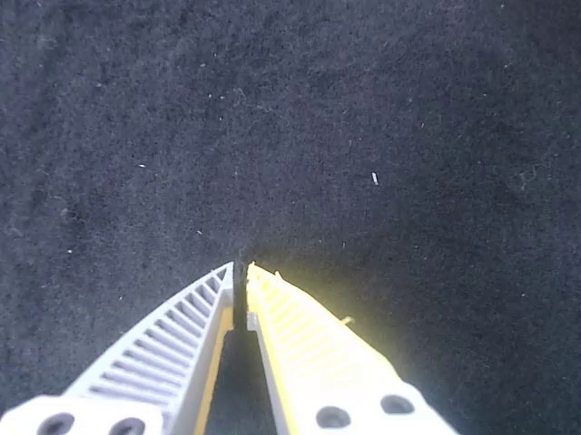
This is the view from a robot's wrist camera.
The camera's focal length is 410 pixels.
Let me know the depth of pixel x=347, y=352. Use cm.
8.8 cm
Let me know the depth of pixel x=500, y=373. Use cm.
13.6 cm
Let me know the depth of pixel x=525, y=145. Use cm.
14.1 cm
